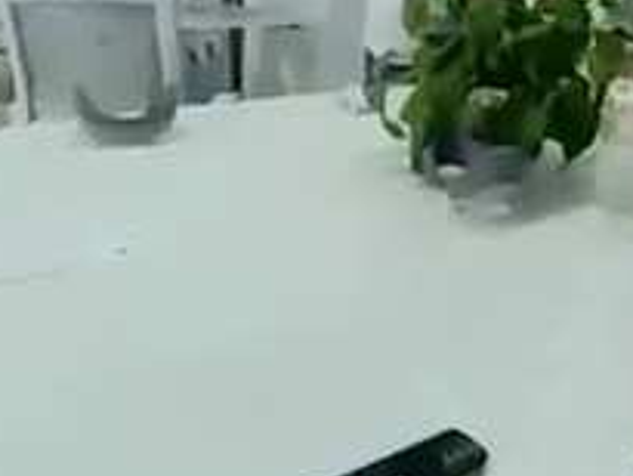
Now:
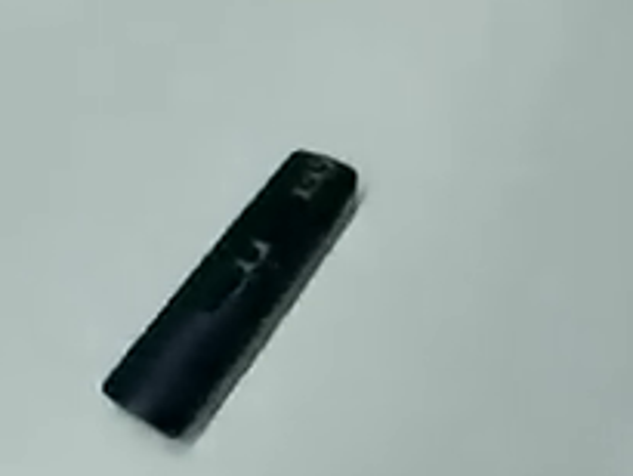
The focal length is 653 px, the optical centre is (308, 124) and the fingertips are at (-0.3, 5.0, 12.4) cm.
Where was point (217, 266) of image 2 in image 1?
out of view
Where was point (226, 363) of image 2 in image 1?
out of view
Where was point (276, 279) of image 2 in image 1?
out of view
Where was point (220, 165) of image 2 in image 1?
[396, 421]
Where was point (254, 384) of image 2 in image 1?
out of view
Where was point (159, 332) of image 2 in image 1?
out of view
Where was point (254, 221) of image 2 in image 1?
[401, 461]
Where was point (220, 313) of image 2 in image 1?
out of view
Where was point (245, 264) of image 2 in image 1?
out of view
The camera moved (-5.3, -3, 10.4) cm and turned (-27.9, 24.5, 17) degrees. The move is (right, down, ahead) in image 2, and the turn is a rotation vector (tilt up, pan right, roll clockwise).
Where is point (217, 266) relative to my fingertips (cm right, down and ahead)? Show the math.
Same point in image 1: out of view, so can't triangulate
Estimated depth ≈ 27.3 cm
Right of the camera ≈ -3.9 cm
Down from the camera ≈ 6.1 cm
From the fingertips = (right, down, depth) - fingertips = (-3.9, 6.1, 27.3) - (-0.3, 5.0, 12.4) = (-3.6, 1.1, 14.9) cm
Would closing now pinch that exact spot? no
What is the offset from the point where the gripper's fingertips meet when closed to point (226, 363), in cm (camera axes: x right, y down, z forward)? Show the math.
Same point in image 1: out of view, so can't triangulate
Estimated depth ≈ 24.3 cm
Right of the camera ≈ -3.2 cm
Down from the camera ≈ 9.4 cm
From the fingertips = (right, down, depth) - fingertips = (-3.2, 9.4, 24.3) - (-0.3, 5.0, 12.4) = (-2.9, 4.4, 11.9) cm
Would closing now pinch that exact spot? no
